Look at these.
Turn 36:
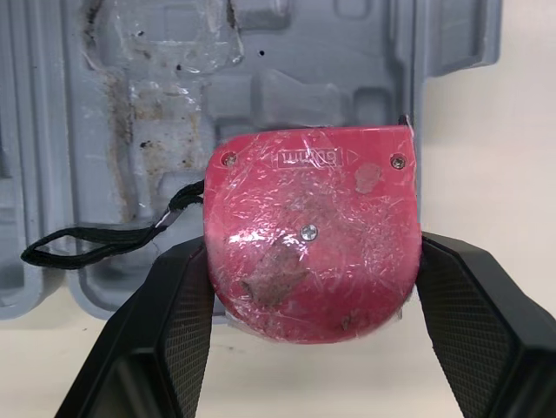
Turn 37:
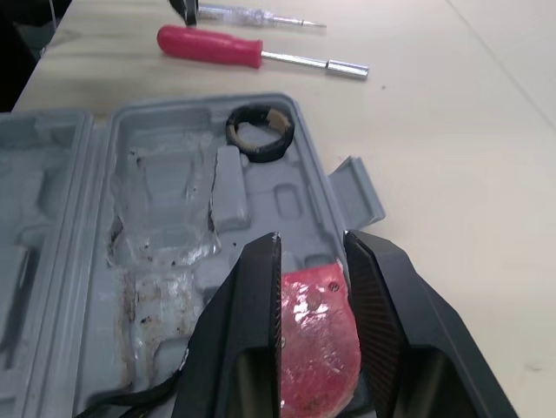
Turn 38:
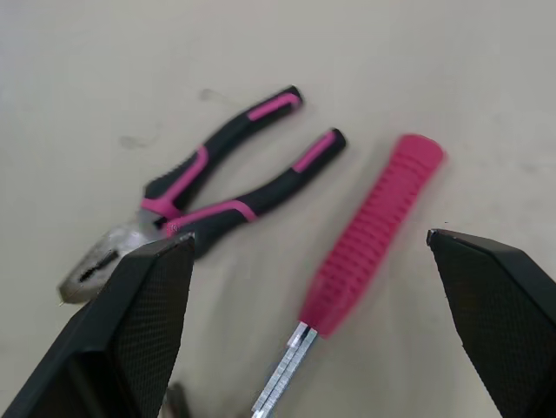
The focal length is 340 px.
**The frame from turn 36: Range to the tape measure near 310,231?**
8.7 centimeters

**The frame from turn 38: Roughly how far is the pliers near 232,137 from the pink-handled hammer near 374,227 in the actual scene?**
8.2 centimeters

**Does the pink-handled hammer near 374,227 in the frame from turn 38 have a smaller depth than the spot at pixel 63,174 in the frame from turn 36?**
nope

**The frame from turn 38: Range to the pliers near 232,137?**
17.3 centimeters

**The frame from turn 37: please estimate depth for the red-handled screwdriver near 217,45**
27.6 centimeters

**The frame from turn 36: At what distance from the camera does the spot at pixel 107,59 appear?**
12.4 centimeters

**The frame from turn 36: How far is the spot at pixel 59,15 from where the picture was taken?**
11.7 centimeters

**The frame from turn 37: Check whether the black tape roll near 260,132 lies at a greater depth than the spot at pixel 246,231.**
yep

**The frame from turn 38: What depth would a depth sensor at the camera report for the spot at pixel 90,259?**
16.3 centimeters

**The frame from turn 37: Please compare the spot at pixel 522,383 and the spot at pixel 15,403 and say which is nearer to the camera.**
the spot at pixel 15,403

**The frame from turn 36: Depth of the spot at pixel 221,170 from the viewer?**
9.2 centimeters

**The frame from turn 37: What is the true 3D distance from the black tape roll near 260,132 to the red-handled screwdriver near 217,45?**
10.1 centimeters

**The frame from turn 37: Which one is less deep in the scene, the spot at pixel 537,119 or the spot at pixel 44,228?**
the spot at pixel 44,228

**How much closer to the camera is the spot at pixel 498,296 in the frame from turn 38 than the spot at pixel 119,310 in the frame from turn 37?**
8.3 centimeters

